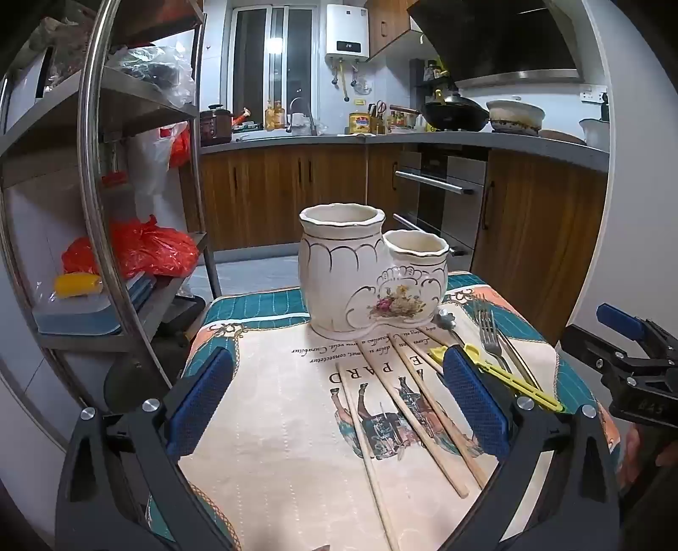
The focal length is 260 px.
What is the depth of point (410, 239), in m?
0.318
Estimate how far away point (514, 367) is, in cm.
22.6
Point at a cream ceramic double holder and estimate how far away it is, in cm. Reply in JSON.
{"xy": [361, 278], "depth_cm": 24.1}
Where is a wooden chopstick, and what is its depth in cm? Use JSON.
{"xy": [365, 450], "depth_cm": 16.5}
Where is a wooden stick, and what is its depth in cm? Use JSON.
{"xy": [432, 446], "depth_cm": 16.1}
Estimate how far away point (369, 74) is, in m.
1.696
